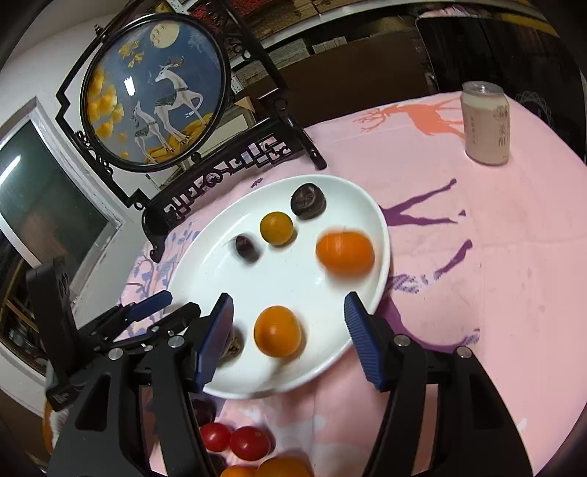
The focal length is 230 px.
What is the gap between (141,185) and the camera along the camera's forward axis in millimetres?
1127

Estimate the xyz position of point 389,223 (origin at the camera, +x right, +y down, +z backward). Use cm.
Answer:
(9.5, -1.6, -20.3)

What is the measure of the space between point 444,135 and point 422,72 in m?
0.72

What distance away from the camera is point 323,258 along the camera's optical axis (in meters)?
0.17

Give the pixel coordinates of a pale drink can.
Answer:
(486, 124)

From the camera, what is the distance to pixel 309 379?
0.12 meters

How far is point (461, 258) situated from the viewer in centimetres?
14.3

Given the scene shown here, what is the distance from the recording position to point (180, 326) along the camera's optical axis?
163 mm

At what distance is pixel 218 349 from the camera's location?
8.9 cm

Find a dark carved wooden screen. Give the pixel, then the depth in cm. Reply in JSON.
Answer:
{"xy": [157, 95], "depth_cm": 27.5}

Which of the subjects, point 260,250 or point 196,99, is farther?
point 196,99

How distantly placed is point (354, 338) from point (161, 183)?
1.49 metres

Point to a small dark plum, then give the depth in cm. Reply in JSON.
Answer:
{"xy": [246, 247], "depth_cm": 25.3}

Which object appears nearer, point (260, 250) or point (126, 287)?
point (260, 250)

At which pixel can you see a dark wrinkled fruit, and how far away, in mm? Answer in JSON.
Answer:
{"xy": [307, 201], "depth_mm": 243}

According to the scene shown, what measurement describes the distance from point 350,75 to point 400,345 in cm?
102.9

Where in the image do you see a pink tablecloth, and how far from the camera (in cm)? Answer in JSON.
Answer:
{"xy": [477, 227], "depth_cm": 14.8}

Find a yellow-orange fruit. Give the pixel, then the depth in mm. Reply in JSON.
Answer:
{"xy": [277, 227], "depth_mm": 232}

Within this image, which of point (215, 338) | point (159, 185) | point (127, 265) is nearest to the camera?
point (215, 338)

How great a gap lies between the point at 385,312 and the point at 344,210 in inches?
4.39

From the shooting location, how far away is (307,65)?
0.78 m

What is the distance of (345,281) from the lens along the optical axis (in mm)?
182

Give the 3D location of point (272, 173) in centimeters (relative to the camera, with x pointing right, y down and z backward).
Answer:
(-3.2, -11.9, -39.1)
